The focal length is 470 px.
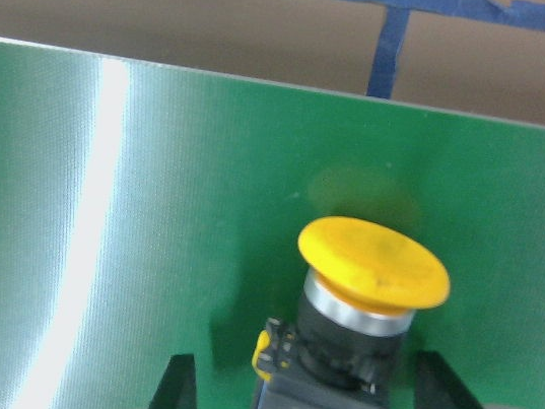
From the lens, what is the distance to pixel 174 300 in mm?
153

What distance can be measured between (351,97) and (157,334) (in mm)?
98

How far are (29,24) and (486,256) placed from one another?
0.671 ft

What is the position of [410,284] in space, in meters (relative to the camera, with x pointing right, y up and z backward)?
(0.036, -0.021, -0.124)

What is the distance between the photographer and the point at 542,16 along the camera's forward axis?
0.601ft

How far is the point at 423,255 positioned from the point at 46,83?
122 millimetres

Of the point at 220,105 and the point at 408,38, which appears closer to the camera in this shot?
the point at 220,105

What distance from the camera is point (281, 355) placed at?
0.450 ft

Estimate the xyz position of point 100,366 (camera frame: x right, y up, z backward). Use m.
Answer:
(-0.059, -0.056, -0.161)

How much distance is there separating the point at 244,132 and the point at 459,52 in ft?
0.347

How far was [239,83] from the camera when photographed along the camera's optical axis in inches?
5.28

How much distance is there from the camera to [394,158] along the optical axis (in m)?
0.135

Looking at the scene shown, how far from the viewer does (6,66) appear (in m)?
0.141

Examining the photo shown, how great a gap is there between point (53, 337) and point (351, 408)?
0.102 meters

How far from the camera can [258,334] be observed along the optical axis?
0.152 m

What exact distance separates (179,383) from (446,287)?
0.078 m

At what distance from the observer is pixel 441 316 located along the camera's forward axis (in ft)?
0.473

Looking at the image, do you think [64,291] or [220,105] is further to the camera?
[64,291]

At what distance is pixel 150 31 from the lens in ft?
0.658

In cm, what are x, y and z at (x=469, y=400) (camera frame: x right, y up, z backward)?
(5.0, -4.9, -11.9)

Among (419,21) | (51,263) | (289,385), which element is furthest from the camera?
(419,21)

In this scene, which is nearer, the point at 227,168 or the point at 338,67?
the point at 227,168

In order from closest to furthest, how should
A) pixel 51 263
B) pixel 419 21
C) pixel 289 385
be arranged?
1. pixel 289 385
2. pixel 51 263
3. pixel 419 21
